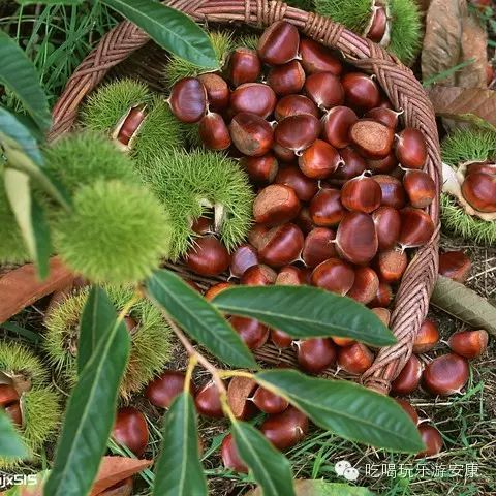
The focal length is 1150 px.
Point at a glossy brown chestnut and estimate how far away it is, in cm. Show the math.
Location: (357, 238)
Edges: (354, 212), (359, 265)
Size in pixels = sqrt((359 - 354)^2 + (265 - 212)^2) = 53 px
Physical size: about 3.2 cm
Distance from the camera = focal length * physical size / size in pixels = 1150 * 3.2 / 53 = 69.4 cm
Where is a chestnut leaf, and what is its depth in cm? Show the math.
Location: (305, 312)
Edges: (216, 296), (392, 333)
Size in pixels = sqrt((392 - 216)^2 + (333 - 296)^2) = 180 px
Physical size: about 8.2 cm
Distance from the camera = focal length * physical size / size in pixels = 1150 * 8.2 / 180 = 52.4 cm
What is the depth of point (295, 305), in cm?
52.4
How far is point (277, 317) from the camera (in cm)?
52.3
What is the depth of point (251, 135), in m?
0.713
